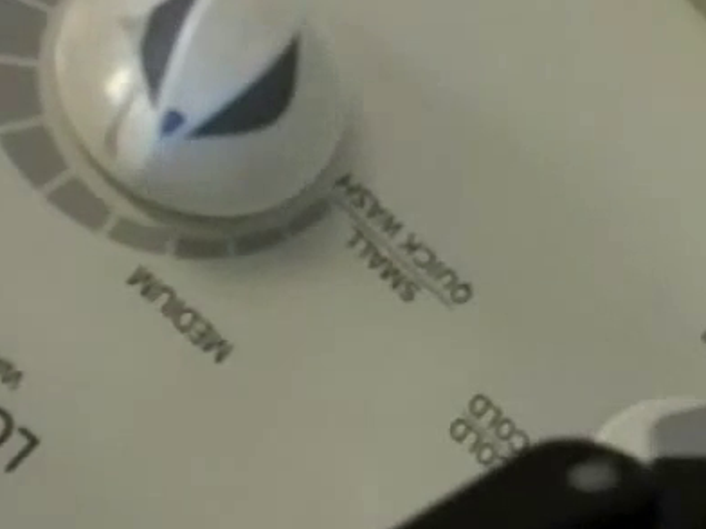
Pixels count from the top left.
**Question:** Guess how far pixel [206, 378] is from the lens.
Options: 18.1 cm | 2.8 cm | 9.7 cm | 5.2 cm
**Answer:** 18.1 cm

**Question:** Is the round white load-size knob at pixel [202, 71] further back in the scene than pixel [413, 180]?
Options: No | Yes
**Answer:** No

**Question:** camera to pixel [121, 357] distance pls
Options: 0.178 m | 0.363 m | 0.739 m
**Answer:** 0.178 m

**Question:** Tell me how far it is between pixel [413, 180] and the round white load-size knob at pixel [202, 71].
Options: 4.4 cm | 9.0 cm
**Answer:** 4.4 cm

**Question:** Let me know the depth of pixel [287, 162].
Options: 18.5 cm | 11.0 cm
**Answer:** 18.5 cm

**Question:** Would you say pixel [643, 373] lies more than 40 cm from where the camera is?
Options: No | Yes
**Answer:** No

